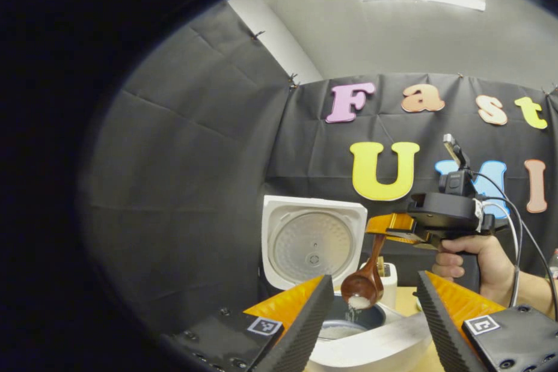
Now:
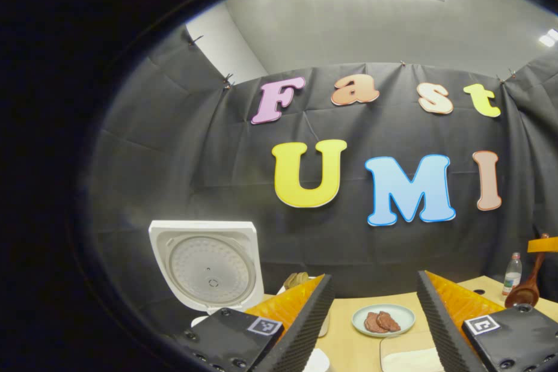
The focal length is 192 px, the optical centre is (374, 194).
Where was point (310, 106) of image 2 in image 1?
[383, 110]
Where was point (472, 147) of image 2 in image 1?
[524, 155]
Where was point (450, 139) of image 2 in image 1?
[506, 148]
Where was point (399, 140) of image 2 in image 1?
[463, 147]
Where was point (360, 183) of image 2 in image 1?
[429, 182]
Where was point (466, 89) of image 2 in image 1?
[517, 102]
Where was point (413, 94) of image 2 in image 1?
[473, 105]
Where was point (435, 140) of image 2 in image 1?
[493, 148]
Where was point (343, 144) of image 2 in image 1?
[416, 147]
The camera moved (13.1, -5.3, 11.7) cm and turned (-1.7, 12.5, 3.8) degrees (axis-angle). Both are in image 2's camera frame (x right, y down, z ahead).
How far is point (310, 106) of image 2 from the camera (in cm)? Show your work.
In image 1: (383, 110)
Lens distortion: too large to triangulate
Depth by eye ≈ 87.1 cm
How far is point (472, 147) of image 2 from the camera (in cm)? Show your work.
In image 1: (524, 155)
Lens distortion: too large to triangulate
Depth by eye ≈ 87.1 cm
